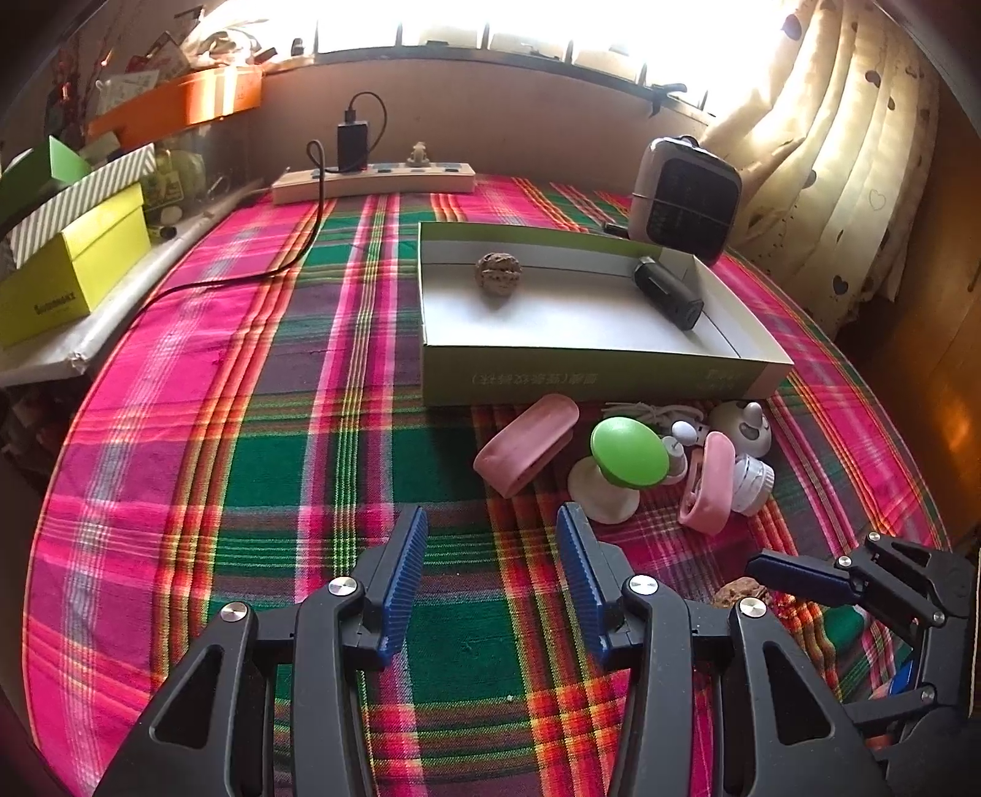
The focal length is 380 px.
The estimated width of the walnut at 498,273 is 3.0 cm.
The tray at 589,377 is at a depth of 17.2 cm.
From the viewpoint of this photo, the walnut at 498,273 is 22.5 cm away.
